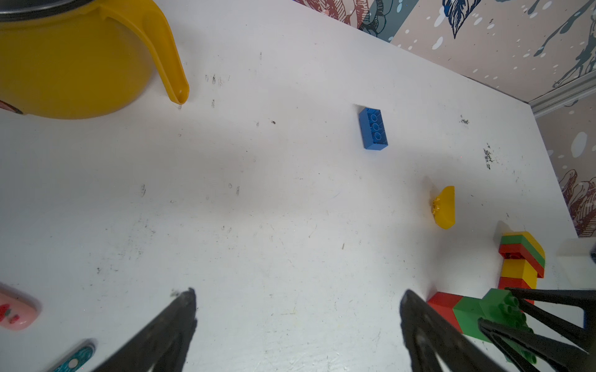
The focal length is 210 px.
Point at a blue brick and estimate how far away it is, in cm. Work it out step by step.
Pixel: (371, 120)
Edges: (367, 108), (377, 149)
Span in pixels = sqrt((377 - 367)^2 + (149 - 108)^2) = 42 px
Physical span ≈ 7.1 cm
Distance from the camera = focal length * physical span / span in pixels = 210 * 7.1 / 42 = 35.5 cm
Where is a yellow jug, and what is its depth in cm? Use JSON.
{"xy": [79, 48], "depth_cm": 15.8}
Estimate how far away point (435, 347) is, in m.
0.074
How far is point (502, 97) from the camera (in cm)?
58.5
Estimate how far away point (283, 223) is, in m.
0.269
